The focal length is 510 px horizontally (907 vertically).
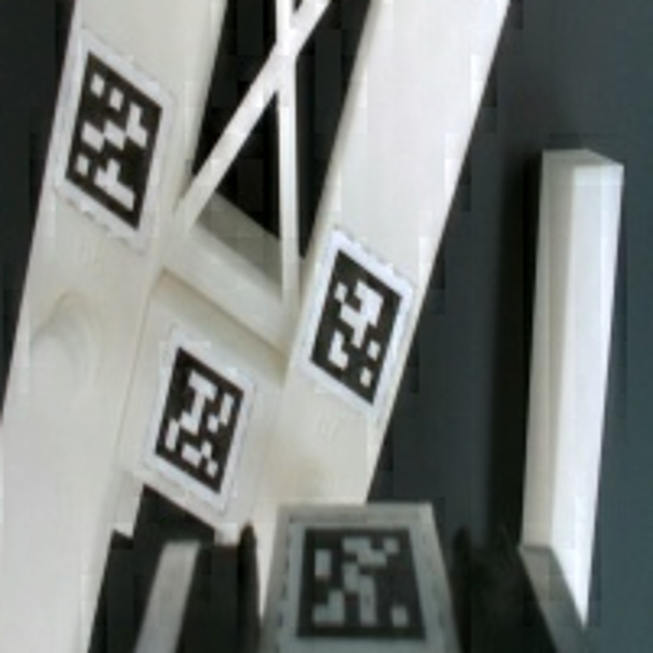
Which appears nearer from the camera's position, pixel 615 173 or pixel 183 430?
pixel 183 430

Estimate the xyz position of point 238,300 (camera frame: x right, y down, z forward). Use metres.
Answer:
(-0.026, -0.004, 0.154)

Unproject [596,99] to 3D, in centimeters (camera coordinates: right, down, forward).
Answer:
(12.5, -5.9, 24.0)

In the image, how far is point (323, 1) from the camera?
142 millimetres

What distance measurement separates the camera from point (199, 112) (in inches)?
5.88

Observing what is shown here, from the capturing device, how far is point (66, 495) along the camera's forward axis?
0.497 ft

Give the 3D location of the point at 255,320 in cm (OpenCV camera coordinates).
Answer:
(-2.2, -0.1, 15.5)

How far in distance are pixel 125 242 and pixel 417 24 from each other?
8.6 cm

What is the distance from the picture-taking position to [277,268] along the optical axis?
0.553 ft

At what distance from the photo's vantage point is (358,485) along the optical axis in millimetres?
156

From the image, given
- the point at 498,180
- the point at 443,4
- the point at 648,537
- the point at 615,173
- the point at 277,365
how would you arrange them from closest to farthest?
the point at 443,4 → the point at 277,365 → the point at 615,173 → the point at 498,180 → the point at 648,537

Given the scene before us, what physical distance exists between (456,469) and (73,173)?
0.20 meters

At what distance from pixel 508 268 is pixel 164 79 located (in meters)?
0.18

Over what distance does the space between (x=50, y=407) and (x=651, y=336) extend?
268mm

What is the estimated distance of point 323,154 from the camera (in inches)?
9.32

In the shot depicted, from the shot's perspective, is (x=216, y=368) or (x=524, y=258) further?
(x=524, y=258)

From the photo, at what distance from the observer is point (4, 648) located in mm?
159

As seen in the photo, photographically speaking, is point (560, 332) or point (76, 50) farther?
point (560, 332)

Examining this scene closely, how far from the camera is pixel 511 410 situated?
0.26 meters

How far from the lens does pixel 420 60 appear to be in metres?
0.14

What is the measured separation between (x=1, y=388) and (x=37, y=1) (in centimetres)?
10.5

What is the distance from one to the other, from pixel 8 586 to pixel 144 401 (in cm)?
5.4

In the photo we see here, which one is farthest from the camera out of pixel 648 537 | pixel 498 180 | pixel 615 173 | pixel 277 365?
pixel 648 537
